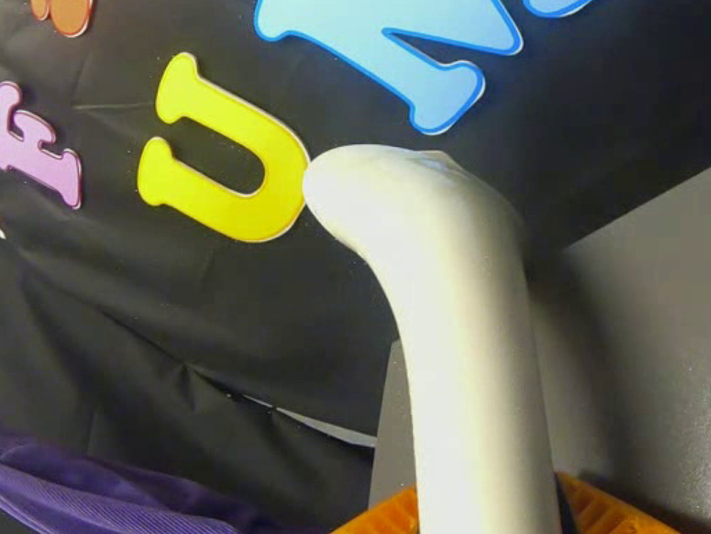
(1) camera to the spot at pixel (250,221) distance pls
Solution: 700 mm
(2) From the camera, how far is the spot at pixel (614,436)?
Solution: 138 mm
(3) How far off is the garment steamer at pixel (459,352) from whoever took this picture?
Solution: 107 mm
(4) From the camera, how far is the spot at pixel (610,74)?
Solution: 362 mm
